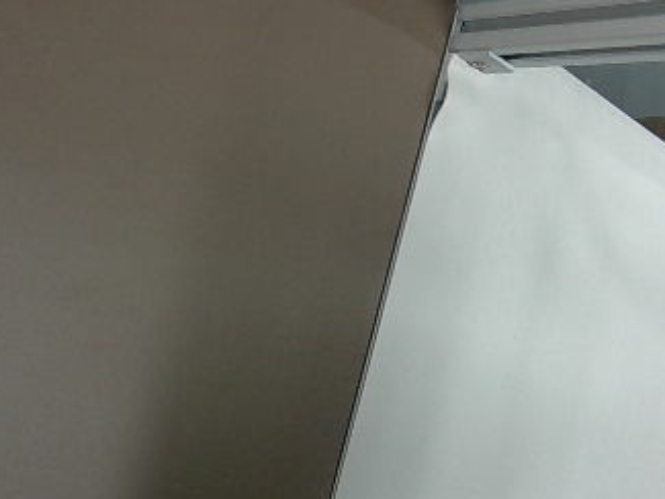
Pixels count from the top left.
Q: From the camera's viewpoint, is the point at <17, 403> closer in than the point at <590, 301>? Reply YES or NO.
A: YES
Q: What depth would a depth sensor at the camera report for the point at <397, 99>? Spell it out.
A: fifty-four centimetres
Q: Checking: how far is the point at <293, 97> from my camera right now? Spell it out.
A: forty-nine centimetres
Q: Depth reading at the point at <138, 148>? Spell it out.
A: forty-four centimetres
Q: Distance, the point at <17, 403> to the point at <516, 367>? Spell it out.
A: thirty-five centimetres
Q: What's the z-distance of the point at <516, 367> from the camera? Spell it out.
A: sixty-four centimetres
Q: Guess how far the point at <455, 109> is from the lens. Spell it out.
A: fifty-eight centimetres
